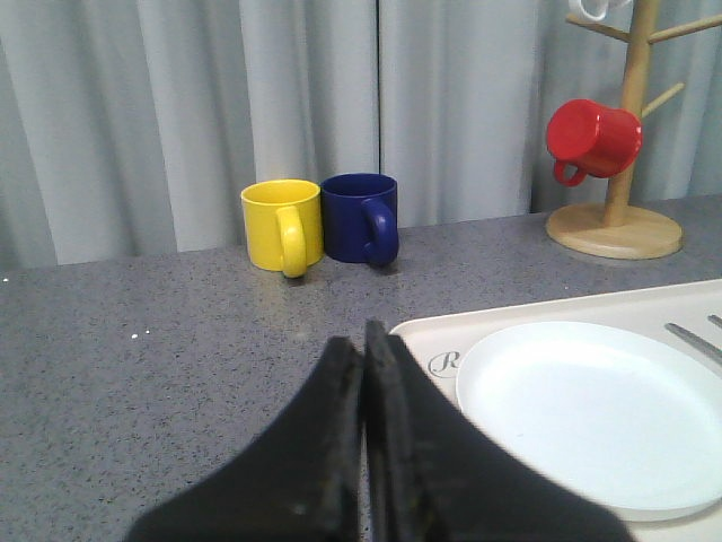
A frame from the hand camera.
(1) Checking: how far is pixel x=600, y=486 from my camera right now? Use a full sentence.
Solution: In camera coordinates, pixel x=600, y=486 has a depth of 33.3 centimeters.
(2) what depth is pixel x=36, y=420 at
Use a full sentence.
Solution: The depth at pixel x=36, y=420 is 41.1 centimeters.
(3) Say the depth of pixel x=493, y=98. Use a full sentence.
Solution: The picture puts pixel x=493, y=98 at a depth of 66.8 centimeters.
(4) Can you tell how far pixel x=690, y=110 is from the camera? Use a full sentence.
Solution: The camera's distance to pixel x=690, y=110 comes out to 71.7 centimeters.
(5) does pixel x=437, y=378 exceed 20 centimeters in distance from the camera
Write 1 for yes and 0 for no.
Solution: 1
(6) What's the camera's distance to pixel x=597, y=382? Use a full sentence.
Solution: Pixel x=597, y=382 is at a depth of 41.9 centimeters.
